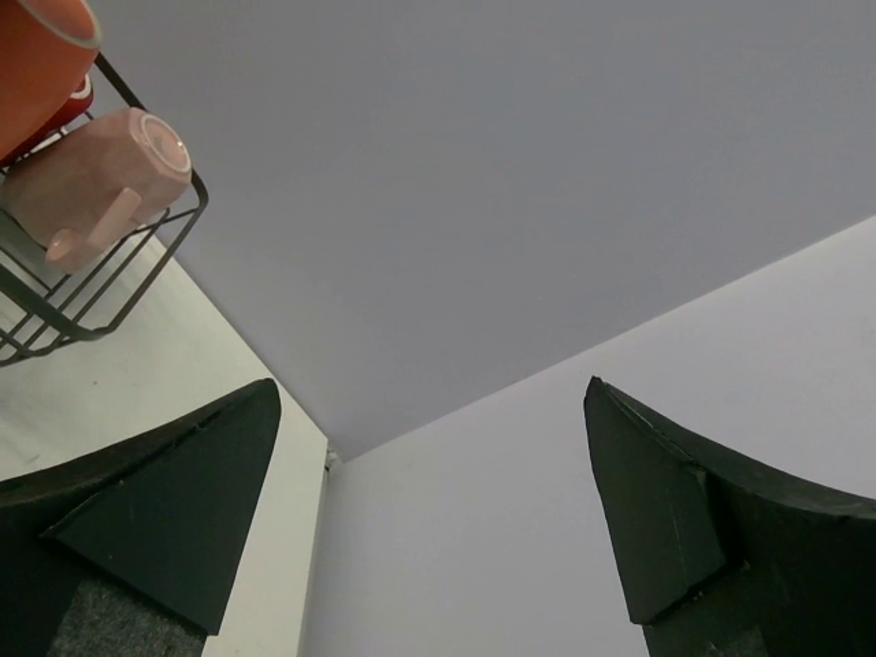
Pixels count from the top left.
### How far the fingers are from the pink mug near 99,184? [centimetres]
About 35.3 centimetres from the pink mug near 99,184.

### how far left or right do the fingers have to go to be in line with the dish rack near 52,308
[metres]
I'd say 0.195 metres left.

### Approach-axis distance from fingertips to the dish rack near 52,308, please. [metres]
0.095 metres forward.

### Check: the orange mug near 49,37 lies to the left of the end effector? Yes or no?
yes

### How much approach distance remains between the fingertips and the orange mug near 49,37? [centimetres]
Approximately 21.1 centimetres.

